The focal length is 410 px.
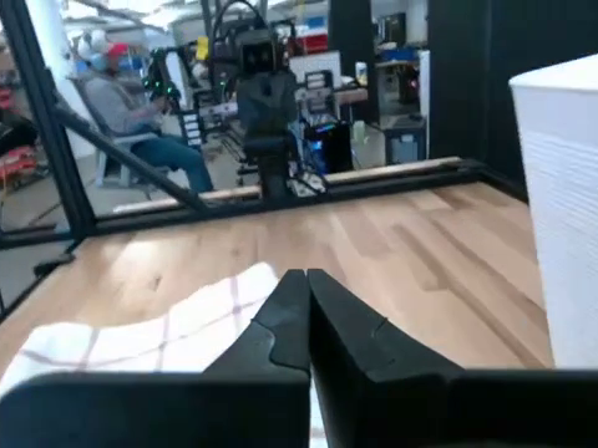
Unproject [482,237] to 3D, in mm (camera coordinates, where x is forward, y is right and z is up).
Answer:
(526, 231, -17)

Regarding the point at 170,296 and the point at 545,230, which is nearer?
the point at 545,230

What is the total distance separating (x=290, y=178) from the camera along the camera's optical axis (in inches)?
28.54

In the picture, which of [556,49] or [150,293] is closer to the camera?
[150,293]

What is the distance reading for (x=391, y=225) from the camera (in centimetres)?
59.0

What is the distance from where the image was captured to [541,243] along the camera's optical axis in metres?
0.28

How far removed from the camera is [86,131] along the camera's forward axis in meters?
0.68

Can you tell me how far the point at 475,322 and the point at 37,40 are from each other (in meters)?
0.75

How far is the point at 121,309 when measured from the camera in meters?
0.45

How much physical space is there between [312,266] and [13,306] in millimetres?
394

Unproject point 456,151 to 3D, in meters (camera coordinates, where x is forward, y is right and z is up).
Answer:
(3.199, 1.207, 0.561)

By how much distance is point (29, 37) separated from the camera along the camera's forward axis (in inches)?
23.27

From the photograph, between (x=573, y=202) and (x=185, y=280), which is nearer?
(x=573, y=202)

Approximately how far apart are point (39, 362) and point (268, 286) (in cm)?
17.7

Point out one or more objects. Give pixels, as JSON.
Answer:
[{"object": "seated person", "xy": [125, 106]}]

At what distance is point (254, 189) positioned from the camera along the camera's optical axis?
2.616 feet

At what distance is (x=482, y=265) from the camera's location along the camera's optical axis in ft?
1.51

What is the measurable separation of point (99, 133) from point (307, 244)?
435mm
